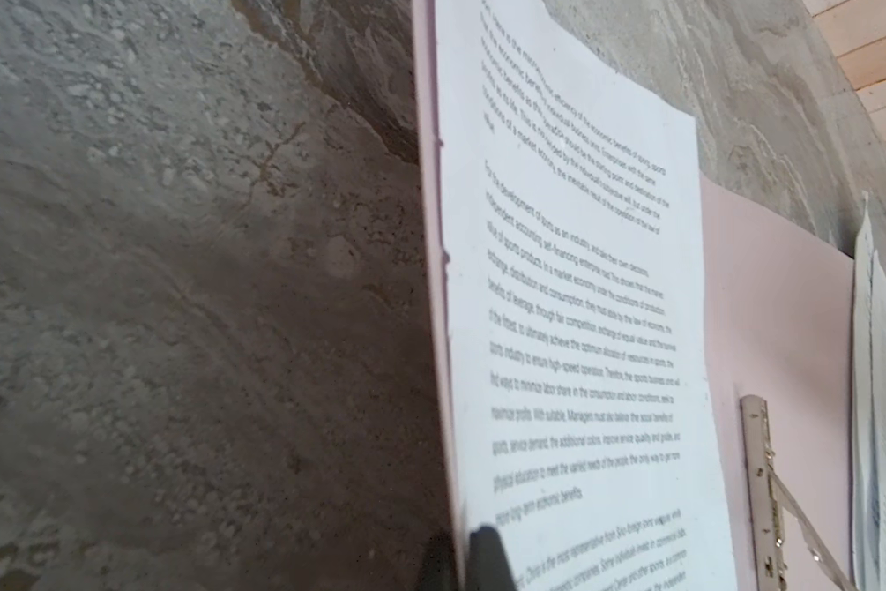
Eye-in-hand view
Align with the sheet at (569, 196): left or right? right
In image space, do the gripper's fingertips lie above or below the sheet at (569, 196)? below
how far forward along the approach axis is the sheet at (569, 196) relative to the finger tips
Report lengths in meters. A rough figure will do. 0.12
